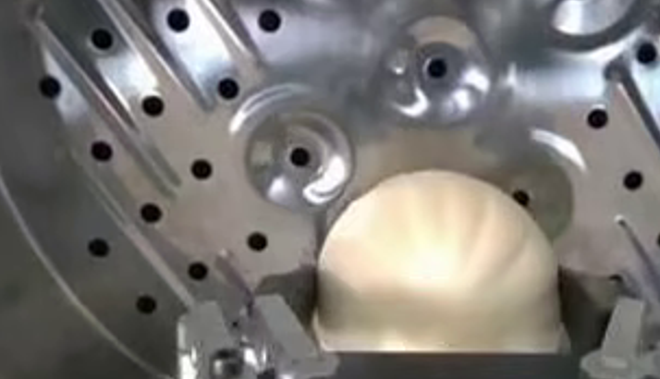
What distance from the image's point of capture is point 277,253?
24.3 centimetres

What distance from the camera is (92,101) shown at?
230 mm

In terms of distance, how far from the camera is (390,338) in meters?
0.233

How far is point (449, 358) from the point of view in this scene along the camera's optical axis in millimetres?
170

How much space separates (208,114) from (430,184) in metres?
0.074

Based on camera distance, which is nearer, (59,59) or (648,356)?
(648,356)

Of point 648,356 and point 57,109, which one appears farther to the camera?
point 57,109

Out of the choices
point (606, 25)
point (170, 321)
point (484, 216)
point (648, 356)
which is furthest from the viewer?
point (170, 321)

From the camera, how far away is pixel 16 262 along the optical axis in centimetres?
23.6

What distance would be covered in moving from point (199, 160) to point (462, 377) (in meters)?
0.115

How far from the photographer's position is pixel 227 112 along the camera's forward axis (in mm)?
227

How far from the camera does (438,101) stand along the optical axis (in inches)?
8.64

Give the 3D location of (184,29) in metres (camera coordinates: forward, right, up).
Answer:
(0.219, -0.043, 0.048)

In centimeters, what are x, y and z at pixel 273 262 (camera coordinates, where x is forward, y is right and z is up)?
(24.4, -1.8, -2.3)

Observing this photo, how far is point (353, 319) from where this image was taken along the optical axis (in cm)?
23.7

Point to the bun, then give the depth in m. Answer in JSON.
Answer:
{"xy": [436, 264], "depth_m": 0.228}

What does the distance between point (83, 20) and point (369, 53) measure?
0.086 metres

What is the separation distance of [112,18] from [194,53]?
26 millimetres
